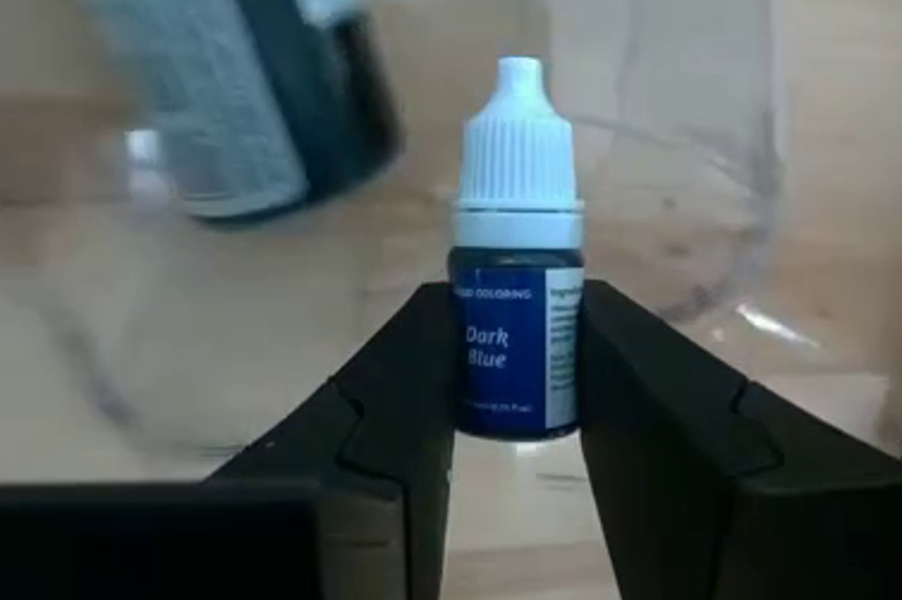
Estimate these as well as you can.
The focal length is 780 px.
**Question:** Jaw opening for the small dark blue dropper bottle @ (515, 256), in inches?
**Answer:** Somewhere near 0.6 in.

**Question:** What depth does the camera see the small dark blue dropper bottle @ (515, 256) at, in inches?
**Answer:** It's 3.7 in away.

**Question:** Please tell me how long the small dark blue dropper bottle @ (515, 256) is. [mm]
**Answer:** About 48 mm, I think.

